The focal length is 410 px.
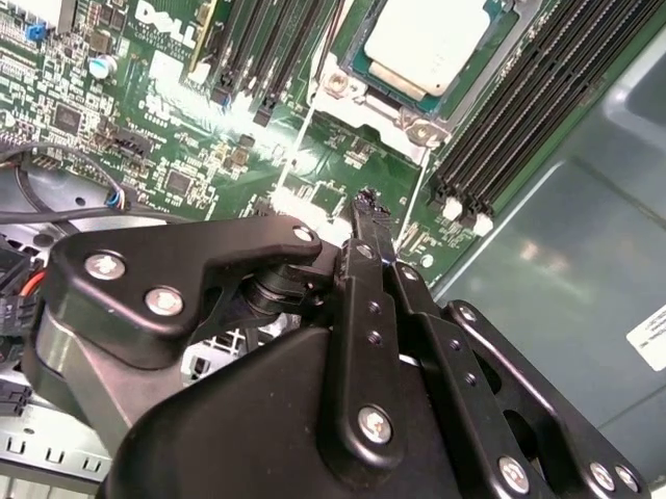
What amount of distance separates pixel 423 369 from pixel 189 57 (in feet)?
0.552

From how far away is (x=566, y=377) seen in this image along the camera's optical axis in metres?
0.156

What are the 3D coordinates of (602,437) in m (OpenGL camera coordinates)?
(0.061, -0.043, -0.092)

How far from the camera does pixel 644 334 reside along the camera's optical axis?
13.6 centimetres

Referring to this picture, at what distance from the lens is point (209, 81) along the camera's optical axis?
0.578 feet

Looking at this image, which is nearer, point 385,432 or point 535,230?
point 385,432

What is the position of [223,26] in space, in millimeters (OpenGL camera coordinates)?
(-45, 92, -170)

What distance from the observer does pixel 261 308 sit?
11.1 cm

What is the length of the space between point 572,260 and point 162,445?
0.581 ft

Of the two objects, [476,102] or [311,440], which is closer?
[311,440]

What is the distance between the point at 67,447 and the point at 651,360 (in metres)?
0.262

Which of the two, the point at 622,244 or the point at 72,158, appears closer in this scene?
the point at 622,244

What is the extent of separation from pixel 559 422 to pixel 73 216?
8.87 inches

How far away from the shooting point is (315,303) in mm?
117

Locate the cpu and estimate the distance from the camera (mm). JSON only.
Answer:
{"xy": [427, 43], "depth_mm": 175}

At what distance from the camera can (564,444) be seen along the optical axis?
0.086 metres

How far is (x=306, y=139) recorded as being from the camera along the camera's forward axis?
206 millimetres

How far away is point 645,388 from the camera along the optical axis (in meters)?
0.129

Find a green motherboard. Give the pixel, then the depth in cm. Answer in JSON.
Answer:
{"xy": [188, 136], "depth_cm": 20.5}
